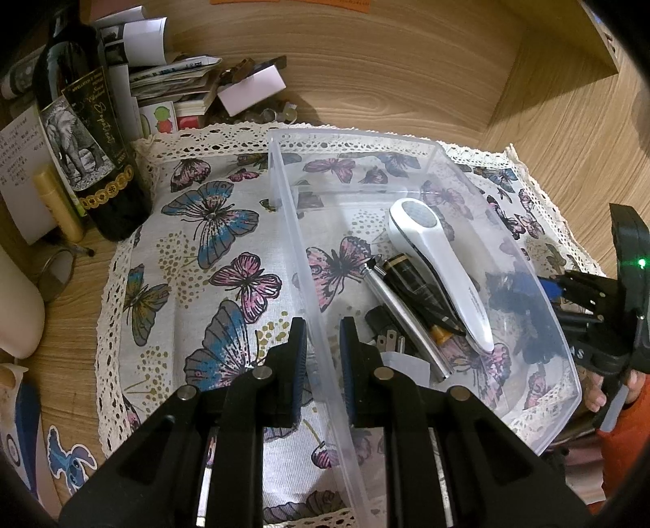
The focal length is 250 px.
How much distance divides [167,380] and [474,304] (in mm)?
226

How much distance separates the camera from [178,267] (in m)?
0.175

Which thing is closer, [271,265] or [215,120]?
[271,265]

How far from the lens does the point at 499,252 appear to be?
0.550 ft

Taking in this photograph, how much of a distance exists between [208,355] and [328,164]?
0.179 metres

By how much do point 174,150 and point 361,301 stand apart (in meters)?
0.239

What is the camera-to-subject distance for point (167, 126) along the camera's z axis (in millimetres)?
187

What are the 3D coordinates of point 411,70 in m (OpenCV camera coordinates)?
(0.139, -0.307, 0.294)

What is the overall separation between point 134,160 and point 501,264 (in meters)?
0.344

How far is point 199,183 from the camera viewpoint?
22.6 cm

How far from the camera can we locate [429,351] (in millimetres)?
151

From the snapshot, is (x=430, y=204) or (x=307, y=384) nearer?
(x=307, y=384)

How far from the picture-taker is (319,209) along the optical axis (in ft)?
0.765

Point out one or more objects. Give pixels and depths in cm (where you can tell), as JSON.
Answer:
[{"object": "butterfly cloth", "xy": [211, 252], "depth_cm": 18.7}, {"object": "white cylinder", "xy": [16, 309]}, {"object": "dark wine bottle", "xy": [85, 134]}, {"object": "black tube", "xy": [419, 284], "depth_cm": 18.2}, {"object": "clear plastic bin", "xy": [542, 332]}, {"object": "plug", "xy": [386, 337], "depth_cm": 15.6}]

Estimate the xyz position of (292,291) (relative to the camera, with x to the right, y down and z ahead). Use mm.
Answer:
(-24, 20, 179)

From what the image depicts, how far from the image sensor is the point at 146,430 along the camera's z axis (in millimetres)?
45

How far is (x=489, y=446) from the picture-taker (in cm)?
4.3

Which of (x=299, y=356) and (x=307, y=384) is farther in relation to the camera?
(x=307, y=384)
